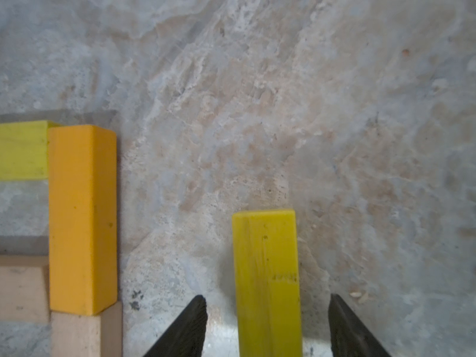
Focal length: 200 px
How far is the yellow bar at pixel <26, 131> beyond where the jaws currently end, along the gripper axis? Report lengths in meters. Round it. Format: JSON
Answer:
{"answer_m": 0.05}
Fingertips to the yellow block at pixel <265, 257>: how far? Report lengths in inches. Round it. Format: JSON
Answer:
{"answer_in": 1}
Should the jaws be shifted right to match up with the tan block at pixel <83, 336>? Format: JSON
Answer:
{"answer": false}
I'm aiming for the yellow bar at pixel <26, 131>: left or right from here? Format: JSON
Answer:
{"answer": "left"}
